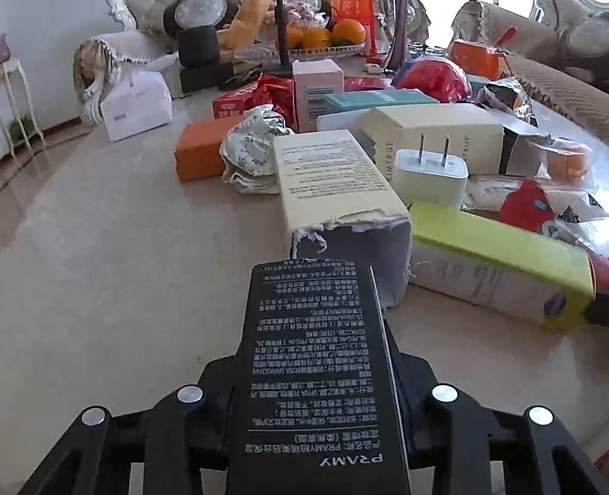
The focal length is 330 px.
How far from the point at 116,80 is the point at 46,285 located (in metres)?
1.47

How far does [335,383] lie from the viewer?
3.01 inches

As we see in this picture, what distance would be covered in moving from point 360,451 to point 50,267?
233mm

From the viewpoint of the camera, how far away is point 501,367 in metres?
0.11

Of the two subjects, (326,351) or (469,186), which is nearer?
(326,351)

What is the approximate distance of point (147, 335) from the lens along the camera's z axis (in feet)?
0.46

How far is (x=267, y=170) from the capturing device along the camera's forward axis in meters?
0.22

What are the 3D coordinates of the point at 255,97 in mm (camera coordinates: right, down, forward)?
(-45, -136, 274)

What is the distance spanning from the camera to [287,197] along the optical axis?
13.0 cm

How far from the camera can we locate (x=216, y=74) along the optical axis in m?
0.52

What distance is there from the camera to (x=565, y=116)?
688 millimetres

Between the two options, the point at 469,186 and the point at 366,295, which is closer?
the point at 366,295

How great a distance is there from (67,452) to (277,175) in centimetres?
13.4

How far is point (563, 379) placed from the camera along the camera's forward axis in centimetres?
9.9

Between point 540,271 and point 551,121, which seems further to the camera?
point 551,121

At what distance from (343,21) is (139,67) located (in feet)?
3.93

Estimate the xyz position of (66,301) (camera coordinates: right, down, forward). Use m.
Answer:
(-0.143, 0.031, 0.159)
